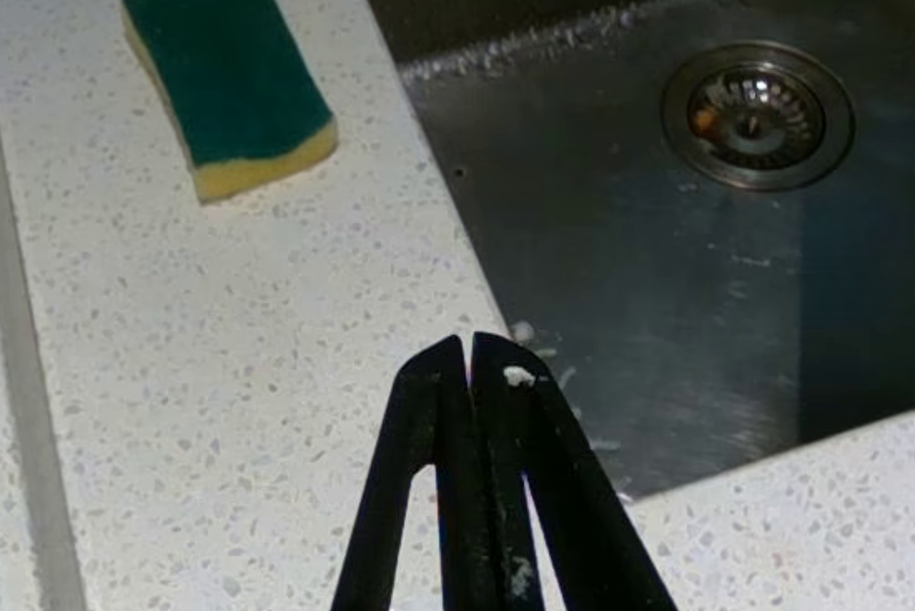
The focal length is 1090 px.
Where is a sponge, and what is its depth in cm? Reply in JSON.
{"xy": [227, 74], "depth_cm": 39.0}
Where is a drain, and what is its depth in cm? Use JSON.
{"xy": [759, 114], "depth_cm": 66.8}
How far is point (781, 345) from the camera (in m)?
0.596
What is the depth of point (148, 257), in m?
0.382
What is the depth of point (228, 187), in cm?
38.8
